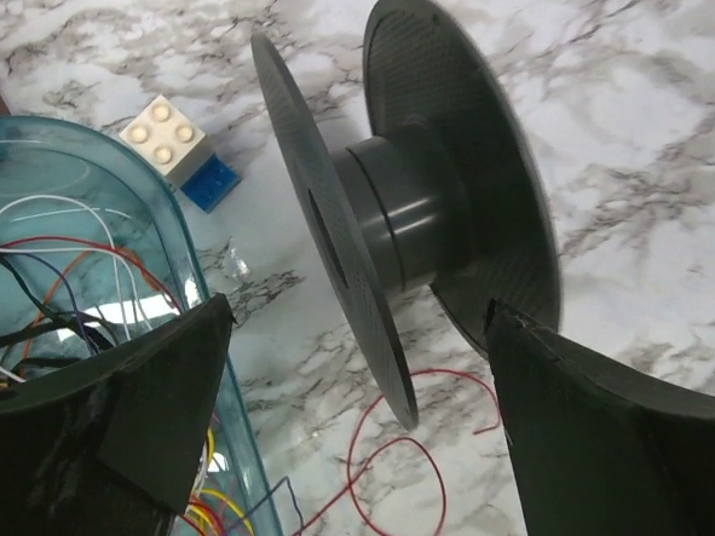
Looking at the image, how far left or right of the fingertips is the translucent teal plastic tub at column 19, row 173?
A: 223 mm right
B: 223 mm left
B
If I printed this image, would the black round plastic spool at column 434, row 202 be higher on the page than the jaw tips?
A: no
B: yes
B
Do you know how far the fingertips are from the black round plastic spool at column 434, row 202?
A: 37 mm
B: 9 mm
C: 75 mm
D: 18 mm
C
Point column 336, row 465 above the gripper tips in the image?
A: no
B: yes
A
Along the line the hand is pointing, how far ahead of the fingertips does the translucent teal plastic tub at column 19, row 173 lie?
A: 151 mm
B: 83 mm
A
